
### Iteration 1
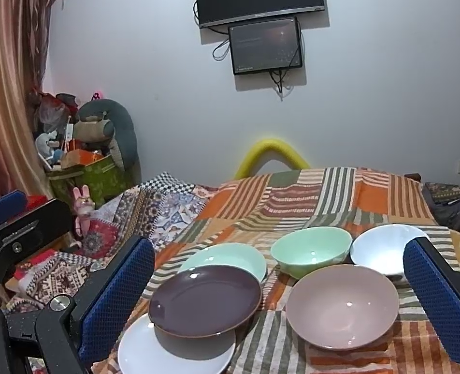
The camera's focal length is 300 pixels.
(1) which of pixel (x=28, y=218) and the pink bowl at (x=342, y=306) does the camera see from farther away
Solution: the pink bowl at (x=342, y=306)
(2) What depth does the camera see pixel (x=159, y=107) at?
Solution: roughly 1.85 m

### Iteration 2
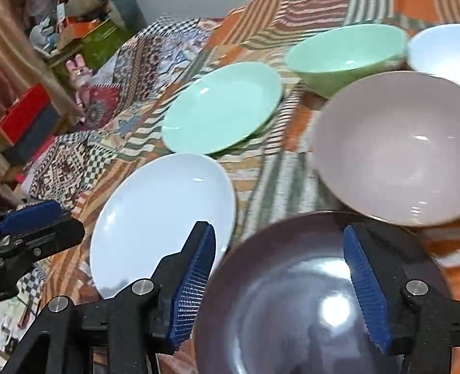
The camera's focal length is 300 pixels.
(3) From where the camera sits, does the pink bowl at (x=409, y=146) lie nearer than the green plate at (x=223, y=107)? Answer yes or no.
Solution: yes
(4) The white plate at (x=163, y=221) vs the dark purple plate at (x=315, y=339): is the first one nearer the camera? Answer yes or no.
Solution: no
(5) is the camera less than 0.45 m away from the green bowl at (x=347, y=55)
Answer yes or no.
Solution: yes
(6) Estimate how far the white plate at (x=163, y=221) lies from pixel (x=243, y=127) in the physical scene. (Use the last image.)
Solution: roughly 0.15 m
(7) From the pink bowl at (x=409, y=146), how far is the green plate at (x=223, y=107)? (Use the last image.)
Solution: roughly 0.26 m

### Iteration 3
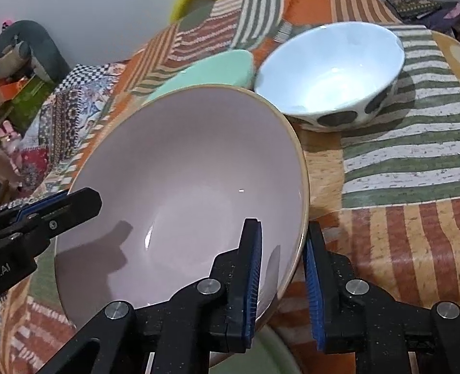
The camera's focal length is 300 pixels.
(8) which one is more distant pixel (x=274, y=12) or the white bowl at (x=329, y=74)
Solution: pixel (x=274, y=12)
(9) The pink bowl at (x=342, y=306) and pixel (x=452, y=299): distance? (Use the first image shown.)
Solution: roughly 0.39 m
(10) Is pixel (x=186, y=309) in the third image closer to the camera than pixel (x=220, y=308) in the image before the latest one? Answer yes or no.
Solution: yes

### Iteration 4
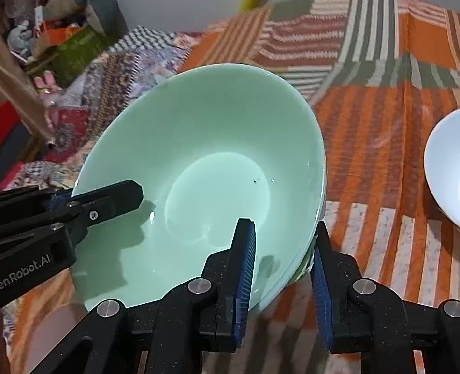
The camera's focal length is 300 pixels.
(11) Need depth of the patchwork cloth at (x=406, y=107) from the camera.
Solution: roughly 0.26 m
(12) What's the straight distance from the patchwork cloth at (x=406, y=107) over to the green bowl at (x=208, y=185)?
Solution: roughly 0.22 m
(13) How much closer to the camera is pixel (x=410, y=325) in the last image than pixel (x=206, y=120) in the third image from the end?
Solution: 0.35 m

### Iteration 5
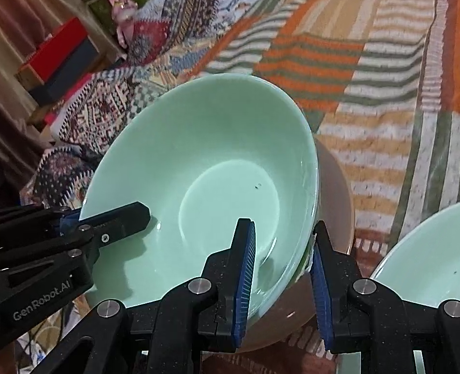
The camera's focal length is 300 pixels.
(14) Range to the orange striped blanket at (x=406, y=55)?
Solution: roughly 0.24 m
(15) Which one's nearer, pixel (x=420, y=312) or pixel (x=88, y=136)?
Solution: pixel (x=420, y=312)

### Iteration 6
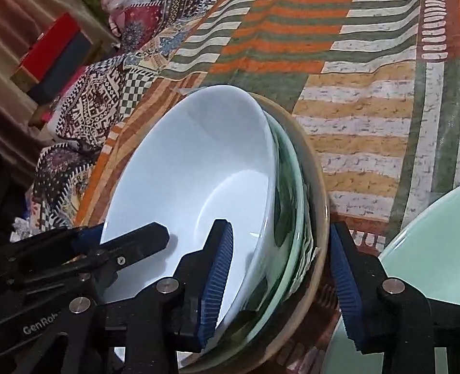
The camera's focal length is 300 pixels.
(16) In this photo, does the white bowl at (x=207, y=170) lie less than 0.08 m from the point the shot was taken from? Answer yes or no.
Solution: no
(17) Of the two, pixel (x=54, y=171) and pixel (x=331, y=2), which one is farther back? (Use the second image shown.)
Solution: pixel (x=54, y=171)
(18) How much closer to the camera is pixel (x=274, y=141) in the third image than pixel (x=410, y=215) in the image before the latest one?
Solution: 0.03 m
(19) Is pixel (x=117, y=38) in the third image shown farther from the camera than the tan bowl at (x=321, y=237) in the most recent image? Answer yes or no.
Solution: yes
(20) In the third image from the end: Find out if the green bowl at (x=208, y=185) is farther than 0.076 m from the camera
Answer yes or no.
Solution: yes
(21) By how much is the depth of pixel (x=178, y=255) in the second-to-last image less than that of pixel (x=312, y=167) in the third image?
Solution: 0.06 m
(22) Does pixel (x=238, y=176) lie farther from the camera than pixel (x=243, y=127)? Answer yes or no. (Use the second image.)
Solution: no
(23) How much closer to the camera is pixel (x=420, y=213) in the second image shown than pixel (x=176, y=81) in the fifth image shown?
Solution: 0.44 m
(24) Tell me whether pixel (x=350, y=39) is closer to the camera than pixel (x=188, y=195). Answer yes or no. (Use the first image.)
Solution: no
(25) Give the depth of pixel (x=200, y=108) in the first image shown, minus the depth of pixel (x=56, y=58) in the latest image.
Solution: 0.98 m
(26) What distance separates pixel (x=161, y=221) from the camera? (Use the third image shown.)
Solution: roughly 0.20 m
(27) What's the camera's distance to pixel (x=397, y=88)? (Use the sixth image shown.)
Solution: roughly 0.15 m
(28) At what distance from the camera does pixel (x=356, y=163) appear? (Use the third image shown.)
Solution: roughly 0.22 m
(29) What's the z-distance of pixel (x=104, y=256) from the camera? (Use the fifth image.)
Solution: roughly 0.17 m
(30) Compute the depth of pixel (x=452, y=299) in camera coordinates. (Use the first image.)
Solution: roughly 0.07 m
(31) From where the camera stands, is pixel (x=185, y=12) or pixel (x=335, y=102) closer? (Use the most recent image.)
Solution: pixel (x=335, y=102)
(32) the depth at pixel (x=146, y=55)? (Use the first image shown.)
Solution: roughly 1.75 m
